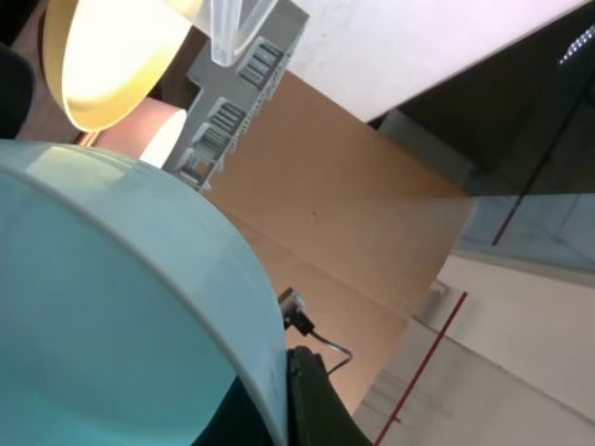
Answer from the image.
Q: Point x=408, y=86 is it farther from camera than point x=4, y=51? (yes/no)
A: yes
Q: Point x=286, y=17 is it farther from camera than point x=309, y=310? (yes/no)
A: no
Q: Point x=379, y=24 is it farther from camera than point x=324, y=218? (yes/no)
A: no
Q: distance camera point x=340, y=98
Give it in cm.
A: 106.7 cm
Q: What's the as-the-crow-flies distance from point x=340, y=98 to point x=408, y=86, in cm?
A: 26.0 cm
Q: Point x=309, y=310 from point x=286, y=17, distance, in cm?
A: 80.0 cm
